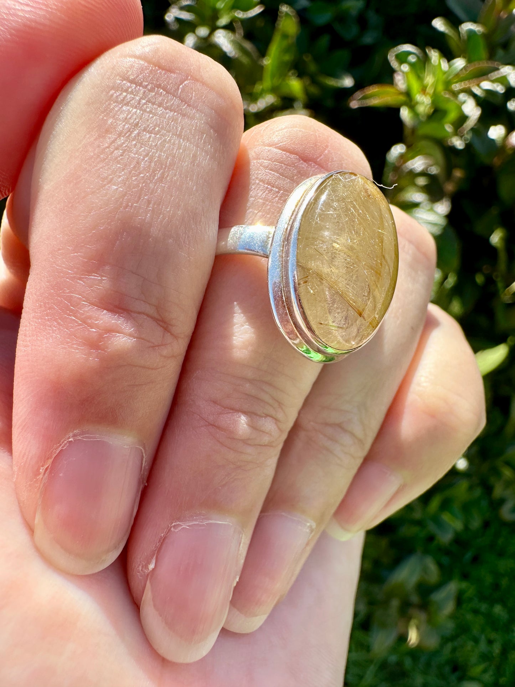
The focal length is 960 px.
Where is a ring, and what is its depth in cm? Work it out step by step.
Pixel: (326, 263)
Edges: (326, 174), (326, 362)
Size in the image = 362 - 174 = 188 px
Real size ≈ 2.1 cm
Depth = focal length · real size / size in the image = 960 · 2.1 / 188 = 10.7 cm
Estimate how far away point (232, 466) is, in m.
0.11
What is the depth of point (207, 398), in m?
0.11
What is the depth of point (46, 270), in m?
0.10
